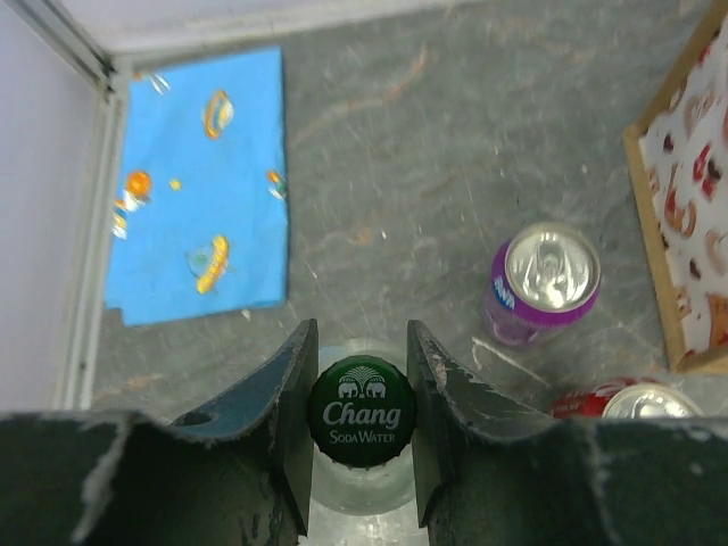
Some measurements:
1. Estimate the camera's range to the blue cloth seen at (205, 182).
a. 1896 mm b. 439 mm c. 912 mm
b
2. Estimate the camera's range to the desk seen at (398, 171).
a. 863 mm b. 605 mm c. 424 mm d. 297 mm
c
3. Estimate the camera's range to the loose purple can seen at (544, 284).
a. 259 mm b. 64 mm c. 129 mm
a
4. Estimate the camera's range to the loose red can seen at (631, 400).
a. 335 mm b. 232 mm
b
5. Estimate the camera's range to the spot at pixel (482, 463).
a. 60 mm b. 32 mm c. 112 mm
b
6. Estimate the camera's range to the spot at pixel (607, 68).
a. 617 mm b. 296 mm c. 427 mm
c
